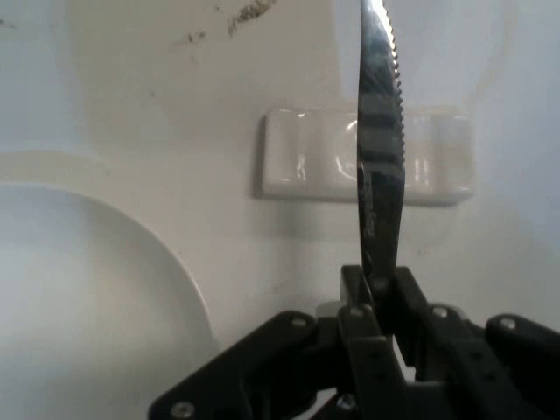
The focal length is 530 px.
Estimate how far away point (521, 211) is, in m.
0.274
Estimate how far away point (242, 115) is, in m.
0.273
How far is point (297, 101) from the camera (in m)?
0.275
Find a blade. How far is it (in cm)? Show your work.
Position in the image: (380, 109)
Edge pixels: (357, 147), (402, 146)
Size in the image = √((402 - 357)² + (147 - 146)²) = 45 px
Real size ≈ 1.4 cm
Depth = focal length × real size / size in the image = 530 × 1.4 / 45 = 16.5 cm
